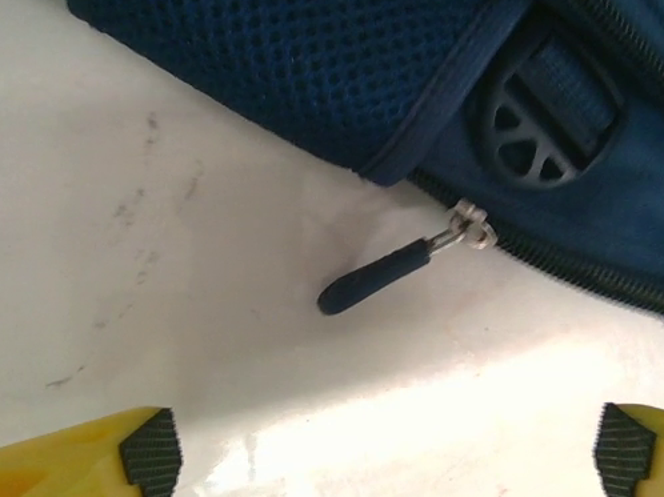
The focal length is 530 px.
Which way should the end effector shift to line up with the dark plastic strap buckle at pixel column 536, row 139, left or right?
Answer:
right
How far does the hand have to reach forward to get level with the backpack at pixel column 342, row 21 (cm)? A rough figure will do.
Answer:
approx. 5 centimeters
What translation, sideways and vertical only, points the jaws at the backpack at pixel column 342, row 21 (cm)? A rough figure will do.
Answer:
1 centimeter to the left and 6 centimeters up
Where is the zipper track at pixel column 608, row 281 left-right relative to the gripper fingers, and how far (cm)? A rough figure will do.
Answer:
6 centimeters to the right
